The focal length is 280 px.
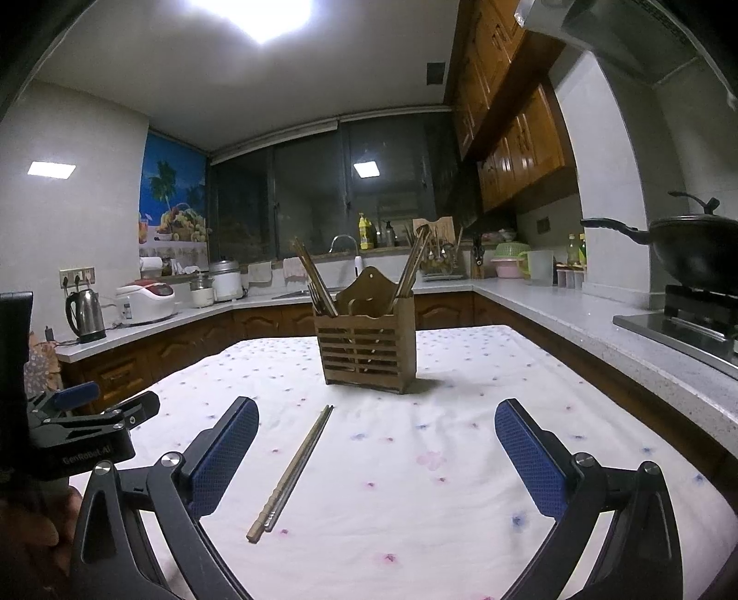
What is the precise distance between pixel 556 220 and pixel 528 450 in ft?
5.565

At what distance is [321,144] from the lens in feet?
6.793

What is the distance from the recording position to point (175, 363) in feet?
3.646

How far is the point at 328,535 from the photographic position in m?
0.162

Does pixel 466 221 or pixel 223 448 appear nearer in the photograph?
pixel 223 448

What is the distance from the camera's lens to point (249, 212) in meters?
2.237

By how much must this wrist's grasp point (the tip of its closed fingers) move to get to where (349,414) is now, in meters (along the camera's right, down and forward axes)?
(-0.034, 0.090, 0.223)

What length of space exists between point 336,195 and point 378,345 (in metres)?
2.020

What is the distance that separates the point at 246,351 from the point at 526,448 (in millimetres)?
730

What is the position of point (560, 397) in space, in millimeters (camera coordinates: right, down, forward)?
(239, 104, 301)

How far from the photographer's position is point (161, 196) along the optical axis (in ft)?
5.201

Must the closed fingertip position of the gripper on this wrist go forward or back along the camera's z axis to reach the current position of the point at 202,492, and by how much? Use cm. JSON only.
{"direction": "back", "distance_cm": 6.9}

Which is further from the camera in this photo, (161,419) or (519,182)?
(519,182)

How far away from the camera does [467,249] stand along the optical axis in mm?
1779

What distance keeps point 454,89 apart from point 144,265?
2475mm

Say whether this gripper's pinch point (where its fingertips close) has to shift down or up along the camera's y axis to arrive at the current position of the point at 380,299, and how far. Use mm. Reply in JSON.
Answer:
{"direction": "up", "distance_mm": 64}

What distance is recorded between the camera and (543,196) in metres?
1.211

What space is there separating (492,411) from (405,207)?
1.990 metres

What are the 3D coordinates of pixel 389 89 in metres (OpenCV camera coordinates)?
(0.107, -1.700, 1.628)

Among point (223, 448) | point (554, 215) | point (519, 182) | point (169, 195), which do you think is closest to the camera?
point (223, 448)

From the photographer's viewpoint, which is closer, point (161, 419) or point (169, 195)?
point (161, 419)

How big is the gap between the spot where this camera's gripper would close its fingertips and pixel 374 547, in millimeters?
125

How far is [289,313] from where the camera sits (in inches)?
61.34

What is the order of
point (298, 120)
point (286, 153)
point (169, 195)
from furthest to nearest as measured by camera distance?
point (286, 153) > point (298, 120) > point (169, 195)

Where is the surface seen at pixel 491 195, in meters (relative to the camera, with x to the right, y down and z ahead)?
(0.760, -0.799, 1.636)

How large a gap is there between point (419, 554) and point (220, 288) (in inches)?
79.89

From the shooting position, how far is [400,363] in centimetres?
39.6
